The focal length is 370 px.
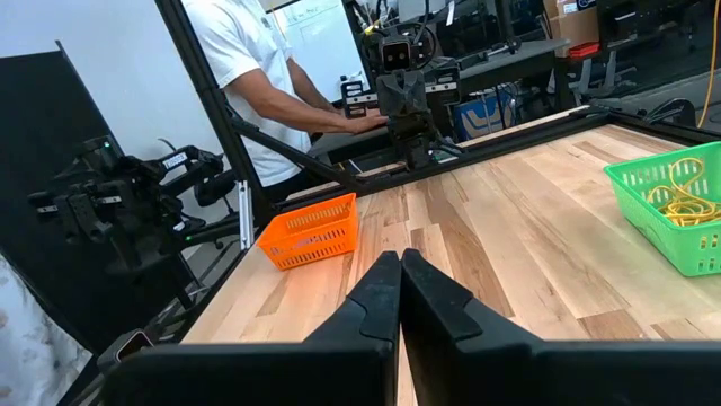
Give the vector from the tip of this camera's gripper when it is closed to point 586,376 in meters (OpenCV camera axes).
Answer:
(0.011, -0.001, -0.073)

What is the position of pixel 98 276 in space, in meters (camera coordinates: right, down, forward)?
(-1.619, 0.433, 2.177)

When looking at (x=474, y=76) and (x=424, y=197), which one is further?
(x=474, y=76)

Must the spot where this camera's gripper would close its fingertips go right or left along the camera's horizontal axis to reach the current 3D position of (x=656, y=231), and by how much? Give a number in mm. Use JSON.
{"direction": "right", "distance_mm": 252}

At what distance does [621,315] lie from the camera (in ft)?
0.96

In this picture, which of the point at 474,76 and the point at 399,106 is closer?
the point at 399,106

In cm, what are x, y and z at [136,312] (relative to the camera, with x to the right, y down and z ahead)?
(-150.1, 70.2, 235.6)

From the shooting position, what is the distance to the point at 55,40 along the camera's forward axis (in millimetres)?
2204

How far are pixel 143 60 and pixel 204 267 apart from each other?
159.5 cm

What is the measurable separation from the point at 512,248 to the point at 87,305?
2.47m

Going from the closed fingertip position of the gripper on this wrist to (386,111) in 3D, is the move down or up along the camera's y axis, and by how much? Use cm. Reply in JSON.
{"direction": "up", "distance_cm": 16.1}

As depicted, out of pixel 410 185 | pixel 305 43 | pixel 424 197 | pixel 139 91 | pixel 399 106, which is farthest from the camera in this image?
pixel 305 43

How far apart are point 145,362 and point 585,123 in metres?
0.82

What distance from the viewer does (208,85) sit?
0.70 metres

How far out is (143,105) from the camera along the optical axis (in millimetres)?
2498

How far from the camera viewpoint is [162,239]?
850 mm

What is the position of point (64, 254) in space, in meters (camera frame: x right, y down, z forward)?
(-1.689, 0.276, 2.017)

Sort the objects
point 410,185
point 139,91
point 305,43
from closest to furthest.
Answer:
point 410,185, point 139,91, point 305,43

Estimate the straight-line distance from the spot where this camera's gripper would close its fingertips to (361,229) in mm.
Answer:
514

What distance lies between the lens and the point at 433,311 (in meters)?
0.07

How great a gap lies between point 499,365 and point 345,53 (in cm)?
318.9

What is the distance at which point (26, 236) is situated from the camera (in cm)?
186.0

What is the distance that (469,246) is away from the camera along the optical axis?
464 millimetres

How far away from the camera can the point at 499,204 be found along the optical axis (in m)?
0.54

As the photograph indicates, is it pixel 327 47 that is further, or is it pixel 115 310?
pixel 327 47

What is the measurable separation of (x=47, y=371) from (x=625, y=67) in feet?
12.94

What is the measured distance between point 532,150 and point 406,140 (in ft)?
0.79
